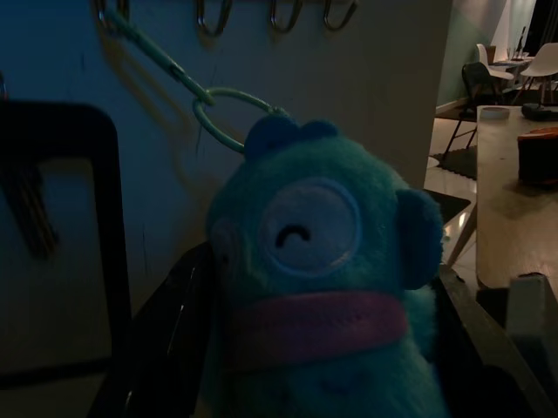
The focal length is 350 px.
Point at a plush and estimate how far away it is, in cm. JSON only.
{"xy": [318, 288], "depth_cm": 7.2}
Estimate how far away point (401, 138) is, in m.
0.303
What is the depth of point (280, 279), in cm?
7.5
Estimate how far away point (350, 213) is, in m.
0.077
